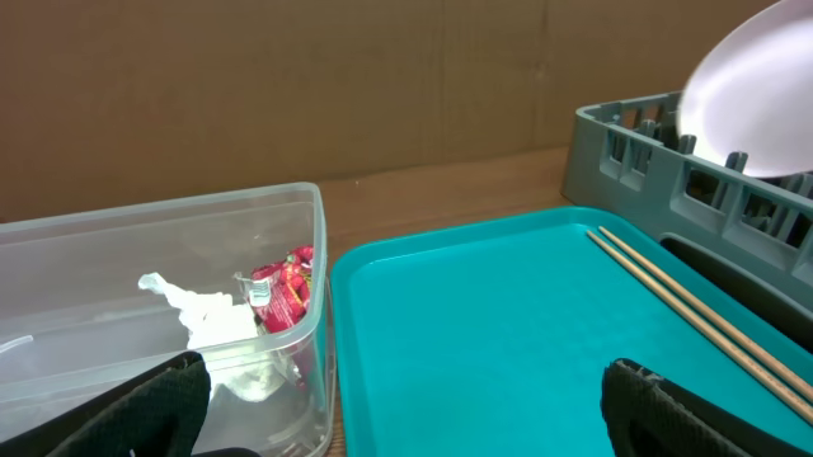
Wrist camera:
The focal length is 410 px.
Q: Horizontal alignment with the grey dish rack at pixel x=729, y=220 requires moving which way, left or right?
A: Right
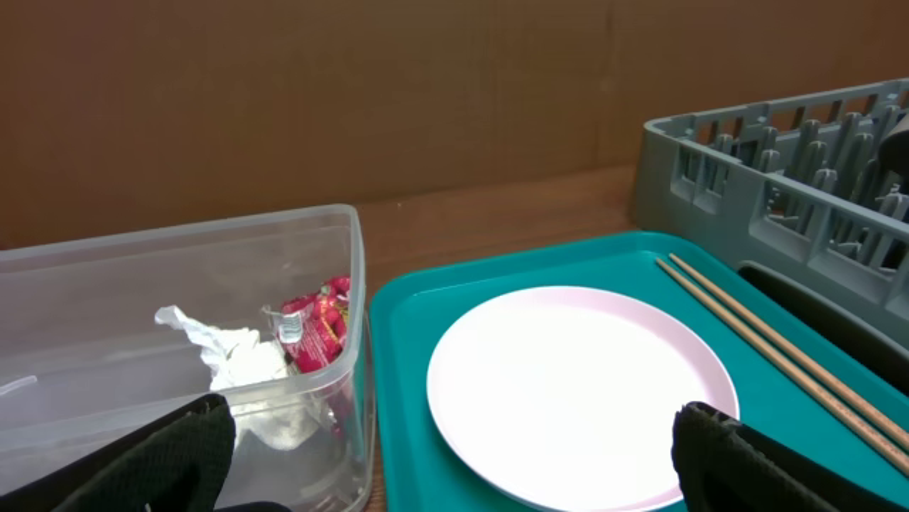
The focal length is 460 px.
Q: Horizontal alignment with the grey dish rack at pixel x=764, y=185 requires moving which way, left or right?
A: Right
